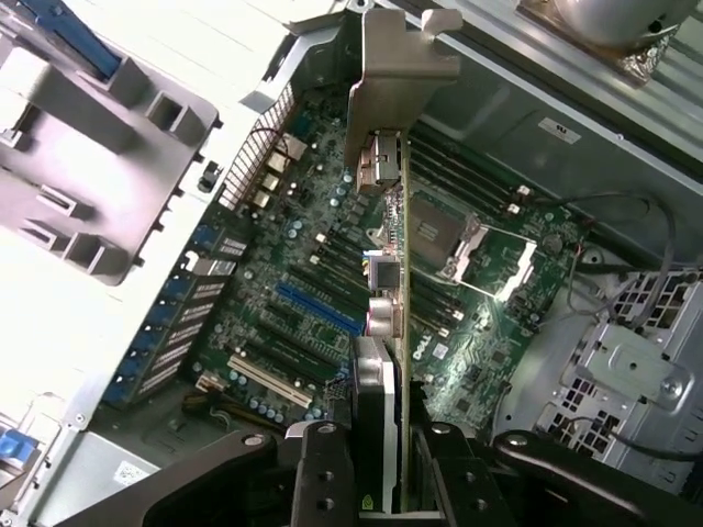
Operator: I want to know how far the gpu at pixel (381, 309) is from the camera. Tell me briefly.
Robot: Maybe 142mm.
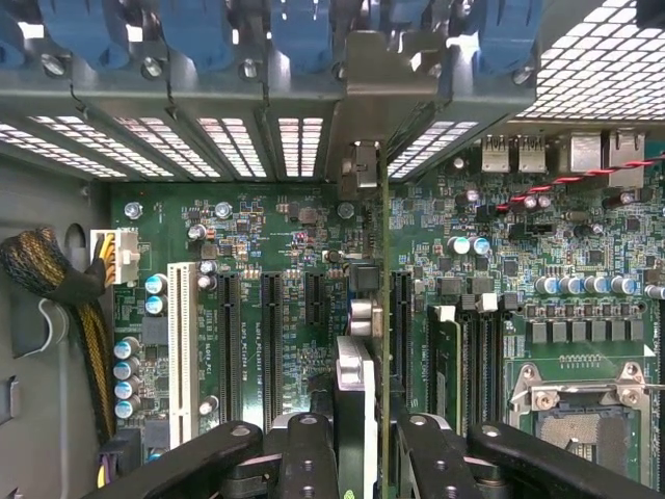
Operator: I want to know how far the spot at pixel (269, 355) is from the camera. Tell me briefly.
Robot: Maybe 196mm.
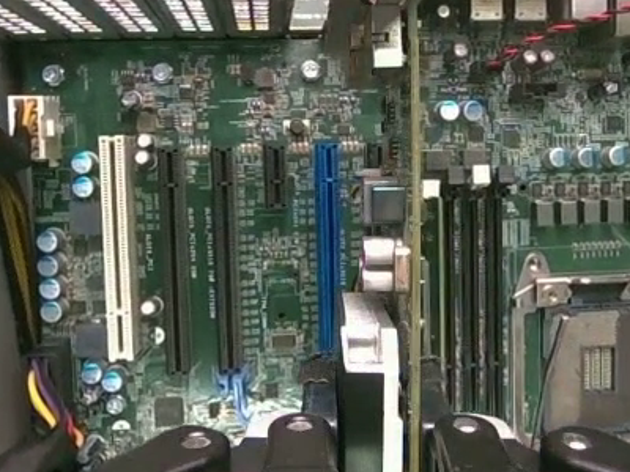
Operator: I want to know how far the motherboard at pixel (255, 106) is from the camera. Tell me briefly.
Robot: Maybe 246mm.
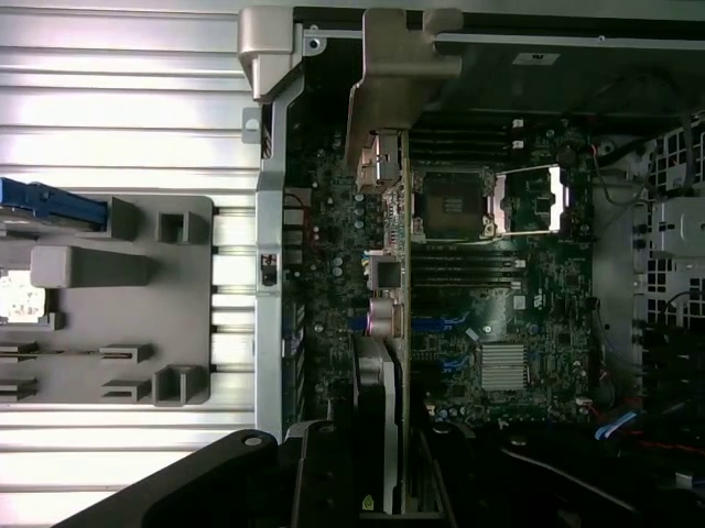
Operator: I want to know how far the spot at pixel (543, 85) is from the camera. Tell me briefly.
Robot: Maybe 364mm.
